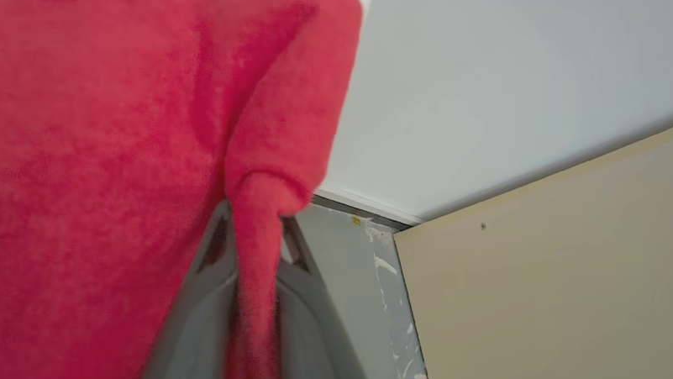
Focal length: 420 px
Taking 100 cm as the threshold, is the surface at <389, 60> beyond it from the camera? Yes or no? No
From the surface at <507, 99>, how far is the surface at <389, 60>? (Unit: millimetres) 240 mm
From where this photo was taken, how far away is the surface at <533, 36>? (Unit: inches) 22.6 in
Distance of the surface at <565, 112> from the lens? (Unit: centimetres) 63.6 cm
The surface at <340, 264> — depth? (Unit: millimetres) 860 mm
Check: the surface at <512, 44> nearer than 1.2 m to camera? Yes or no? Yes
